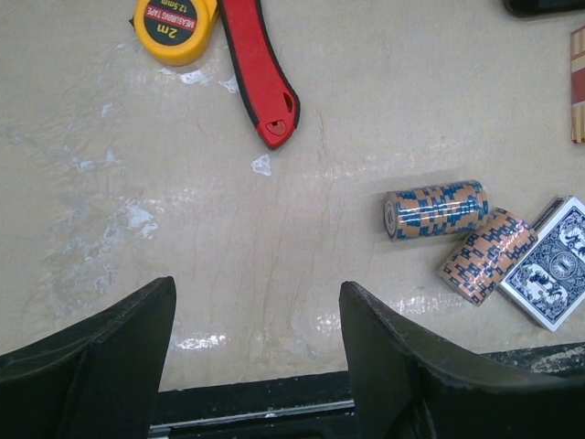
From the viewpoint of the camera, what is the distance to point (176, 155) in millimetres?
316

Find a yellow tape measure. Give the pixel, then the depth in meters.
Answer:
(175, 25), 0.290 meters

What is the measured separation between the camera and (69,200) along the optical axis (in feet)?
1.029

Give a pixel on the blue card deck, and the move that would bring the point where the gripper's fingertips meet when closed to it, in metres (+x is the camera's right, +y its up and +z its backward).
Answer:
(565, 262), offset (0.230, -0.009, -0.172)

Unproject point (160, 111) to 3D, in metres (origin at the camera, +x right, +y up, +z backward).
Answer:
(-0.107, 0.087, -0.313)

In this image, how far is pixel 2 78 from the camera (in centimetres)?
30.5

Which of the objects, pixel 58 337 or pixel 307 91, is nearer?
pixel 58 337

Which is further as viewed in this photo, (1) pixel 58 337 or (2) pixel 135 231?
(2) pixel 135 231

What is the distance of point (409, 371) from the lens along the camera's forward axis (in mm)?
73

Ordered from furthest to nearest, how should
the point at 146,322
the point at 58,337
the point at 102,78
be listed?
the point at 102,78
the point at 146,322
the point at 58,337

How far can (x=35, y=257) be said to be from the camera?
31.5cm

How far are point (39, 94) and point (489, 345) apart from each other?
42.6 centimetres

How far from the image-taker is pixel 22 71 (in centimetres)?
30.5

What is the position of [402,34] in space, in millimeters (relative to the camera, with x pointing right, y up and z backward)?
(88, 149, -319)

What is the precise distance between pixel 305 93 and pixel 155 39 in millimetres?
121

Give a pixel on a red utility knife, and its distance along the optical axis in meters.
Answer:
(259, 69), 0.296 meters

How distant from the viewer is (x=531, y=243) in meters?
0.300

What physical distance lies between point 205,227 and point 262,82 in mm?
122

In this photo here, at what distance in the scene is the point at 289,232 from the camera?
0.325 m

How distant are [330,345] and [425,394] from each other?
0.278 m
